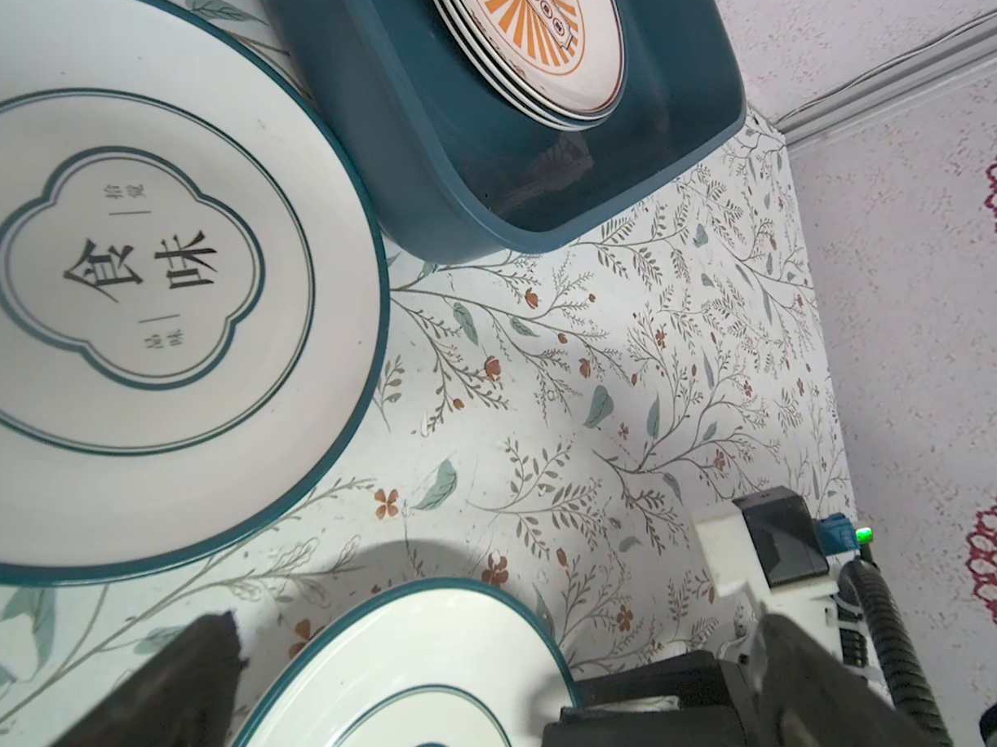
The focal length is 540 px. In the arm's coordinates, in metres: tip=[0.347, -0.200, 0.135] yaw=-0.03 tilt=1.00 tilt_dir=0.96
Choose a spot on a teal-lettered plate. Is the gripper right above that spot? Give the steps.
Teal-lettered plate: at (394, 731)
Where the gripper would land: (235, 584)
Offset right in the image ≈ 0.065 m
Offset up in the image ≈ -0.053 m
Image right, in the arm's axes = (cos(yaw), sin(yaw)) = (cos(-0.03), sin(-0.03)) = (1.000, -0.030)
Image up, in the arm's axes = (-sin(yaw), cos(yaw)) = (0.030, 1.000)
Move = offset right · image right + offset up · image up = 0.065 · (1.000, -0.030) + (-0.053) · (0.030, 1.000) = (0.063, -0.055) m
Target = tip + move = (0.347, -0.200) + (0.063, -0.055) = (0.410, -0.255) m
Length of the move = √(0.063² + (-0.055)²) = 0.084 m
Lined up (within 0.02 m)? 0.084 ≥ 0.02, so no
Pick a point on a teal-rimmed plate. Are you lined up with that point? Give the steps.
Teal-rimmed plate: at (73, 286)
Where the gripper would land: (235, 584)
Offset right in the image ≈ -0.063 m
Offset up in the image ≈ 0.086 m
Image right, in the arm's axes = (cos(yaw), sin(yaw)) = (cos(-0.03), sin(-0.03)) = (1.000, -0.030)
Image up, in the arm's axes = (-sin(yaw), cos(yaw)) = (0.030, 1.000)
Move = offset right · image right + offset up · image up = -0.063 · (1.000, -0.030) + 0.086 · (0.030, 1.000) = (-0.060, 0.088) m
Target = tip + move = (0.347, -0.200) + (-0.060, 0.088) = (0.287, -0.112) m
Length of the move = √((-0.060)² + 0.088²) = 0.107 m
Lined up (within 0.02 m)? 0.107 ≥ 0.02, so no
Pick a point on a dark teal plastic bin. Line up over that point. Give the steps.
Dark teal plastic bin: at (470, 208)
Where the gripper would land: (235, 584)
Offset right in the image ≈ 0.040 m
Offset up in the image ≈ 0.120 m
Image right, in the arm's axes = (cos(yaw), sin(yaw)) = (cos(-0.03), sin(-0.03)) = (1.000, -0.030)
Image up, in the arm's axes = (-sin(yaw), cos(yaw)) = (0.030, 1.000)
Move = offset right · image right + offset up · image up = 0.040 · (1.000, -0.030) + 0.120 · (0.030, 1.000) = (0.044, 0.119) m
Target = tip + move = (0.347, -0.200) + (0.044, 0.119) = (0.391, -0.081) m
Length of the move = √(0.044² + 0.119²) = 0.127 m
Lined up already (within 0.02 m)? 0.127 ≥ 0.02, so no
